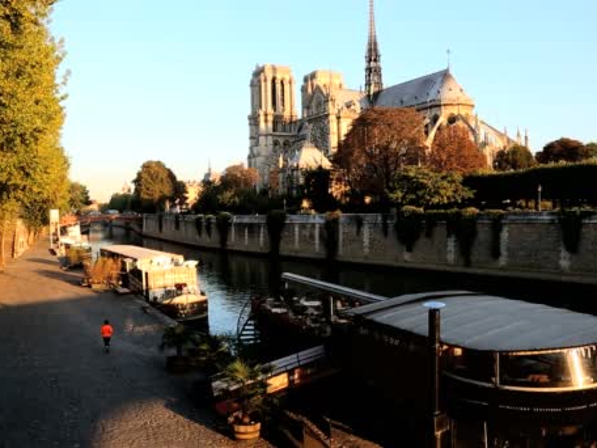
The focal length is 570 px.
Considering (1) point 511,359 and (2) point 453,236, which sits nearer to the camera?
(1) point 511,359

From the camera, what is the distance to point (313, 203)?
6732cm

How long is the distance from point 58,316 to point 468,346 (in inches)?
692

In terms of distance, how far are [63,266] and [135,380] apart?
1170 inches

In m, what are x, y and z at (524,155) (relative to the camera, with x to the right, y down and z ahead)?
(29.38, -8.95, 71.97)

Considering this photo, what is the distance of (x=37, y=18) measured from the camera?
22920mm

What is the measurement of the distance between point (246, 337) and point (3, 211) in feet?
52.9

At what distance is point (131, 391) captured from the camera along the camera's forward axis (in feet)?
44.1

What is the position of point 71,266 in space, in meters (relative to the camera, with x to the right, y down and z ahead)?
(-15.67, 2.94, 40.14)

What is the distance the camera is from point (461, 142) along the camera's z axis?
60350 mm

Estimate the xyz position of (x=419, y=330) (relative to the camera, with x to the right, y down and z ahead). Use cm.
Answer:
(238, 210, 1100)

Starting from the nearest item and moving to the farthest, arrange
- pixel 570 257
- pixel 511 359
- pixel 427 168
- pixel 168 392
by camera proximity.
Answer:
pixel 511 359
pixel 168 392
pixel 570 257
pixel 427 168

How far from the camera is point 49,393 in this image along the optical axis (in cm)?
1326

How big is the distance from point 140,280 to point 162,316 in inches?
257

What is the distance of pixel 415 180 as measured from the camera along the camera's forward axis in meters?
45.1

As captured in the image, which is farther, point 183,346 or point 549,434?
point 183,346

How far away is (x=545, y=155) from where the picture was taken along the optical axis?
72784mm

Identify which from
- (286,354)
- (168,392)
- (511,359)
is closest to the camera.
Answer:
(511,359)

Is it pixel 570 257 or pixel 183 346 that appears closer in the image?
pixel 183 346

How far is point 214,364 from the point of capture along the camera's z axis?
14004 millimetres

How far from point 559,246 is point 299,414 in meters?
26.2

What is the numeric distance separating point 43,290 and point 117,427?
20477 millimetres

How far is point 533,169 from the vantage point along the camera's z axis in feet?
143
